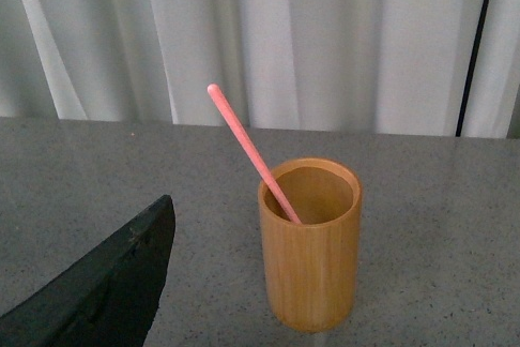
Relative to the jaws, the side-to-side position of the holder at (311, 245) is 5 mm to the left.
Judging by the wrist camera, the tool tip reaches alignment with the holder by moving down.
